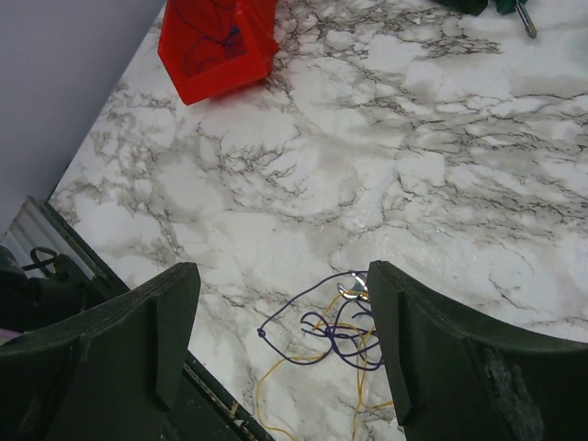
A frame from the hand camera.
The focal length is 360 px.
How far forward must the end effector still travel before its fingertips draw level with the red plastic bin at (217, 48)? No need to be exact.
41 cm or so.
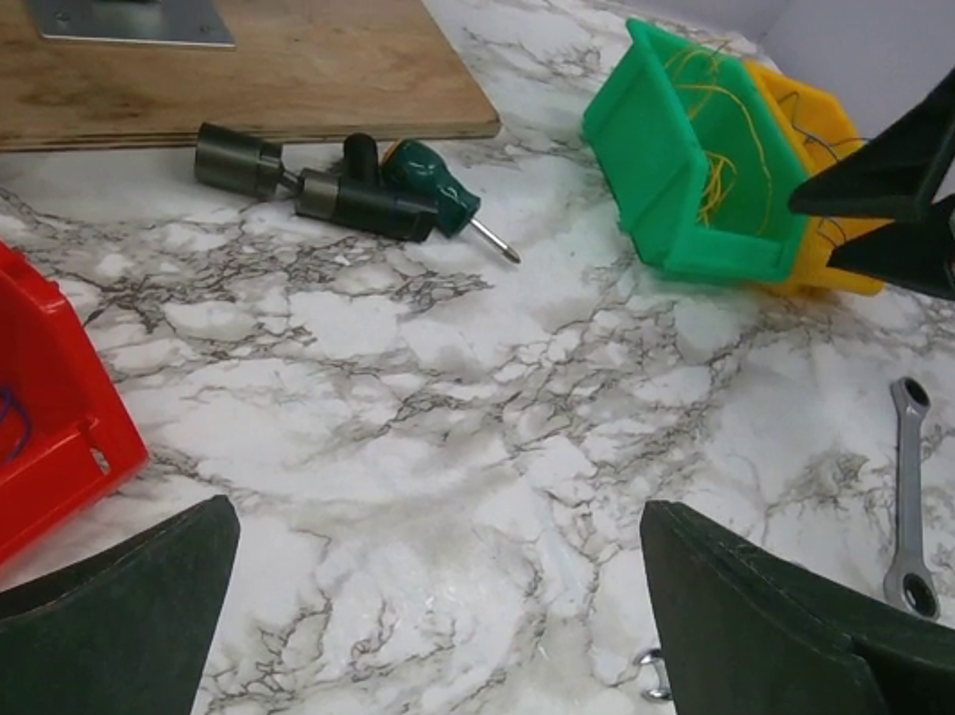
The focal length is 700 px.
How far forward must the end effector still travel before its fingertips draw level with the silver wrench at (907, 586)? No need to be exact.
13 cm or so.
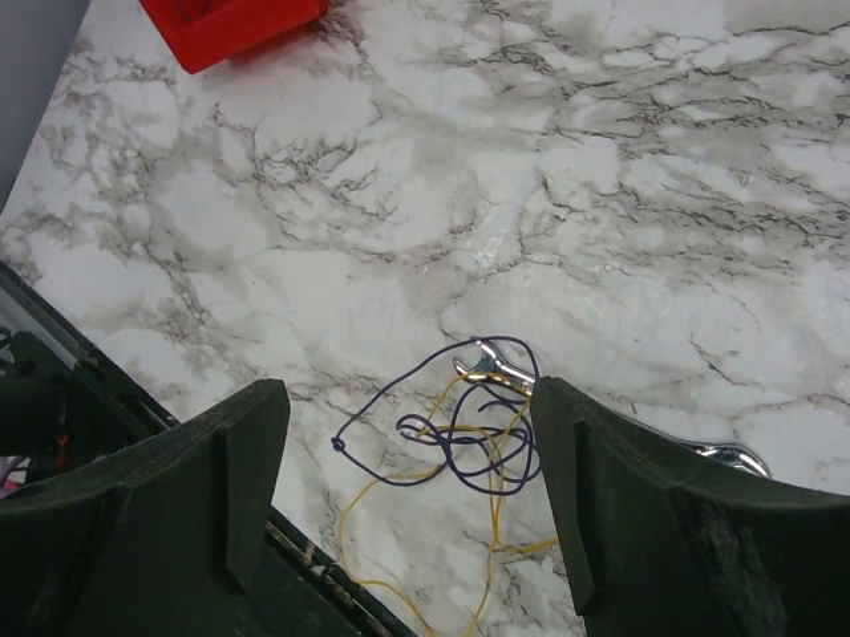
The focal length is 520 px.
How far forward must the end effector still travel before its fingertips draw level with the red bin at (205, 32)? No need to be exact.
30 cm or so.
